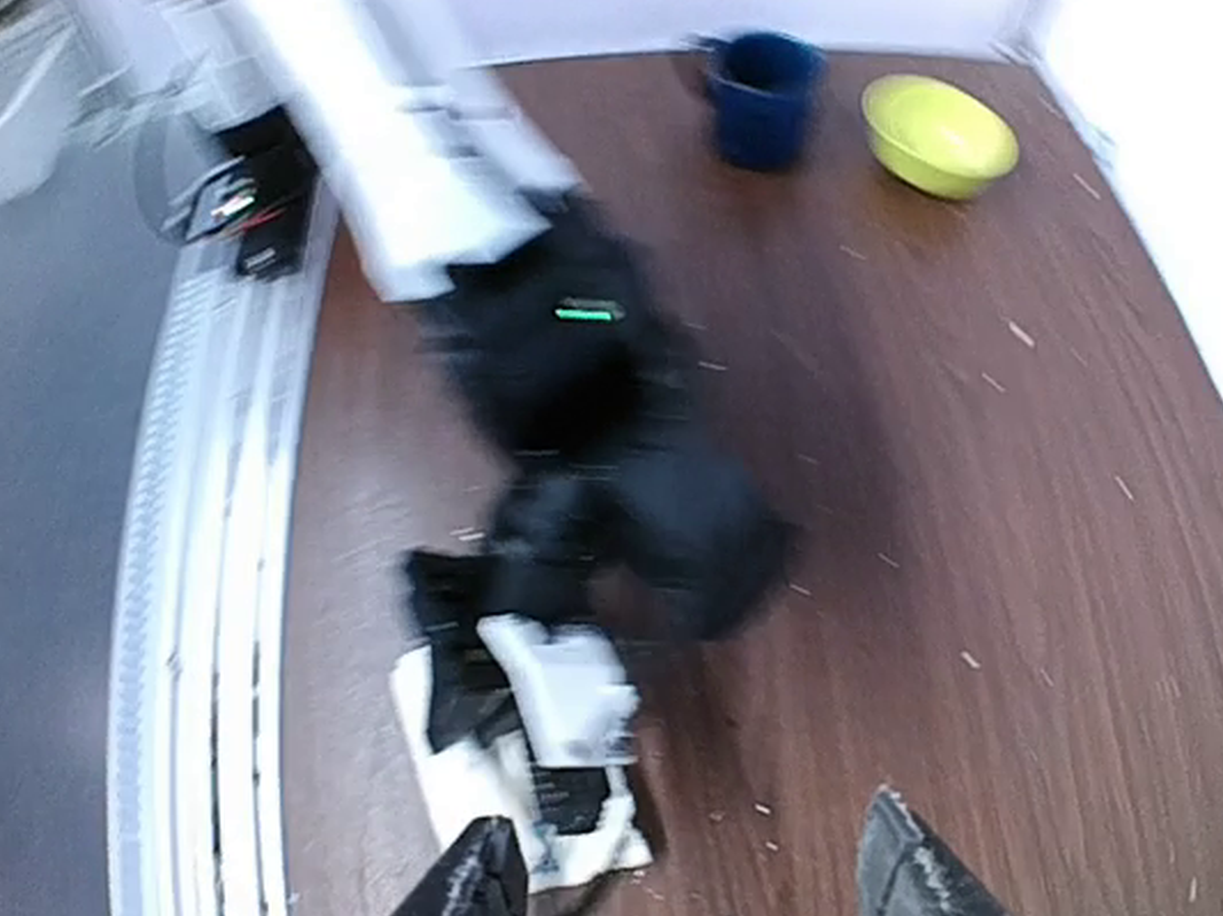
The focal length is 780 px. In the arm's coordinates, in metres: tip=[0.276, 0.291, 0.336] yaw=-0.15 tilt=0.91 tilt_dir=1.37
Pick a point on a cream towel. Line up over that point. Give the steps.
Cream towel: pixel (464, 779)
Going straight down, the gripper lands at: (658, 830)
Gap right in the image ≈ -0.106 m
Gap up in the image ≈ 0.024 m
Image right, in the arm's axes = (cos(yaw), sin(yaw)) = (cos(-0.15), sin(-0.15)) = (0.989, -0.149)
Image up, in the arm's axes = (-sin(yaw), cos(yaw)) = (0.149, 0.989)
Move = gap right × image right + gap up × image up = -0.106 × (0.989, -0.149) + 0.024 × (0.149, 0.989) = (-0.101, 0.040) m
Target = tip + move = (0.276, 0.291) + (-0.101, 0.040) = (0.175, 0.331) m
Length of the move = √((-0.101)² + 0.040²) = 0.109 m
Lined up before the move (within 0.02 m)? 0.109 ≥ 0.02, so no
